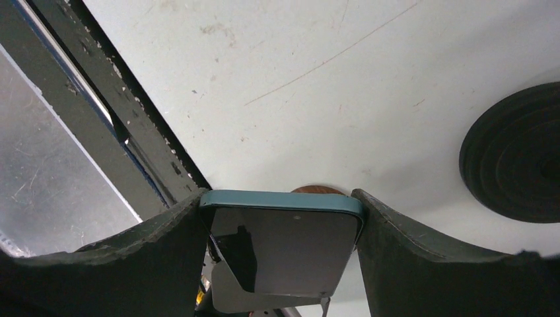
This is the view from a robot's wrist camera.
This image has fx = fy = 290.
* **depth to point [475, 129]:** 221 millimetres
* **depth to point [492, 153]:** 216 millimetres
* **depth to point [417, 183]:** 259 millimetres
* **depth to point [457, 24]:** 200 millimetres
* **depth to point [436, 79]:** 219 millimetres
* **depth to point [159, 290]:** 85 millimetres
